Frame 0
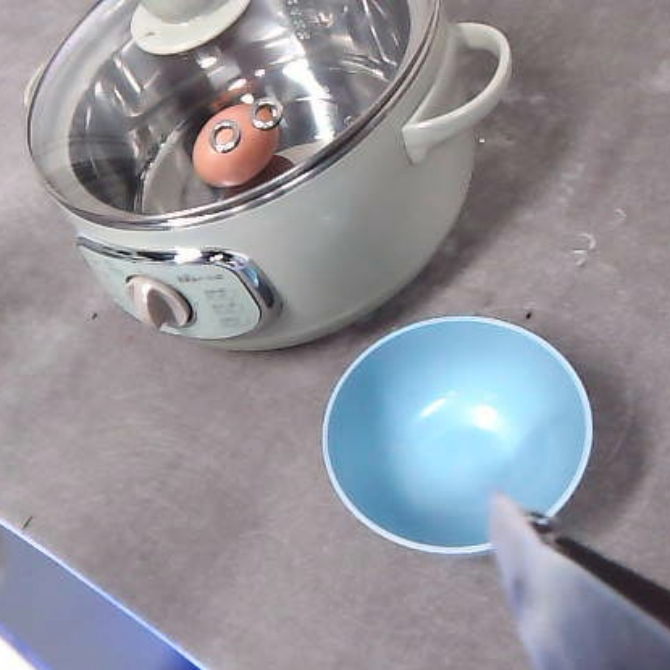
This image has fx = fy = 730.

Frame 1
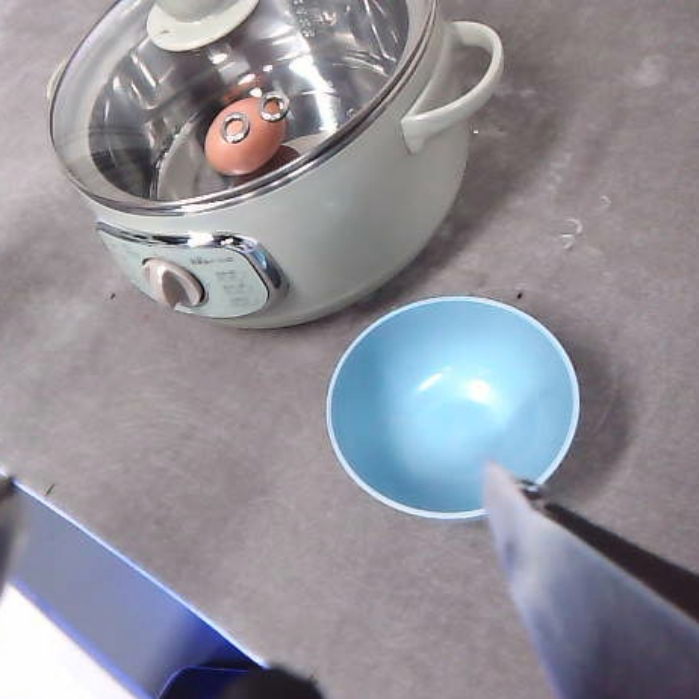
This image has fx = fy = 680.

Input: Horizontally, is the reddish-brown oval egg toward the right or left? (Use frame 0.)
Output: left
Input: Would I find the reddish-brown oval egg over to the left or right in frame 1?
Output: left
